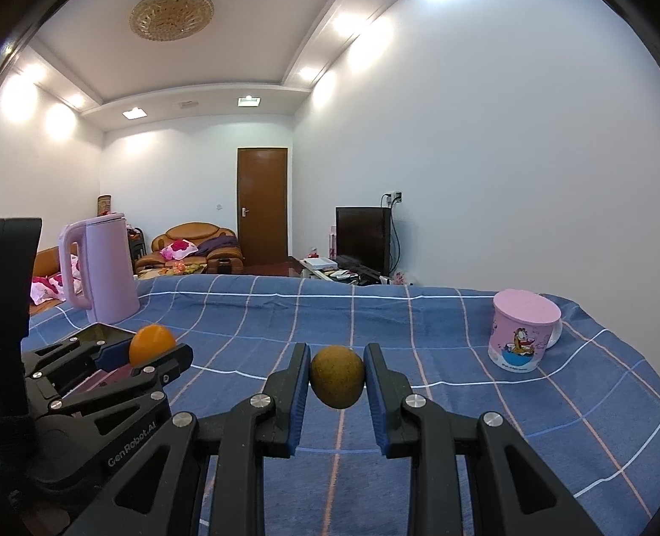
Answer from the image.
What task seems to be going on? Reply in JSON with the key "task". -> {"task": "gripping a small round item"}
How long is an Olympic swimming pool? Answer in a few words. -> 50 metres long
Estimate depth: the spot at pixel 484,253. Give it in feet. Number only. -> 3.5
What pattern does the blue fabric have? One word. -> Plaid
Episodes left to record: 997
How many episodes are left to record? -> There are 997 episodes left to record.
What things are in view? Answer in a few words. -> Kettle, mug, fruit, cloth, TV, sofa, door
Estimate how far from the lens the spot at pixel 322,489 is. Give it in feet. Number only. -> 0.4
